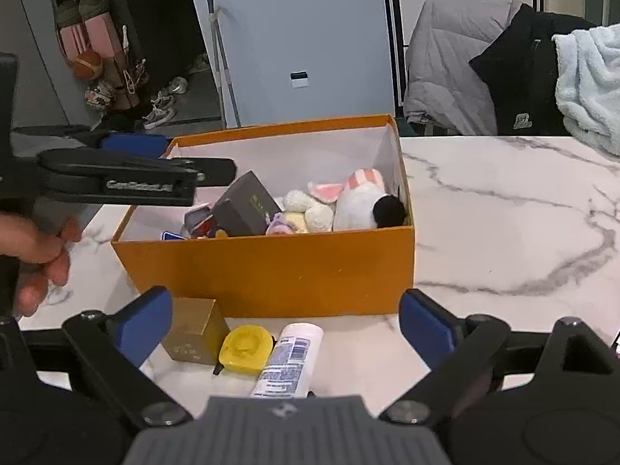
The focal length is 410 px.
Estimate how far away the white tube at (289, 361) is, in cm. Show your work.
Physical size ≈ 4.0 cm
Opposite edges: (269, 356), (314, 368)
Size in the image = sqrt((314 - 269)^2 + (368 - 356)^2) = 47 px
Depth = focal length * physical size / size in the image = 410 * 4.0 / 47 = 34.9 cm
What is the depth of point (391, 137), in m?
0.491
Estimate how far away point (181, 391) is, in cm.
35.4
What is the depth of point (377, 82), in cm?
203.2
